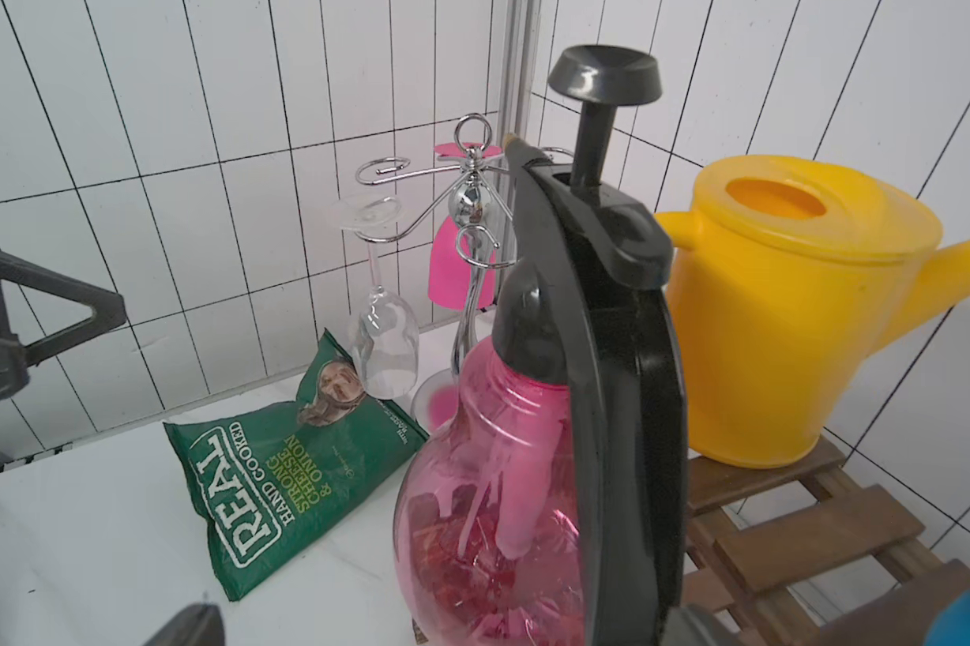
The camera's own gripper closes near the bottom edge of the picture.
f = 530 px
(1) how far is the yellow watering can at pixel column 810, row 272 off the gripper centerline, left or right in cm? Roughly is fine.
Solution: right 14
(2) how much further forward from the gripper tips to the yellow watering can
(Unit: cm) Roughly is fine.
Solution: 14
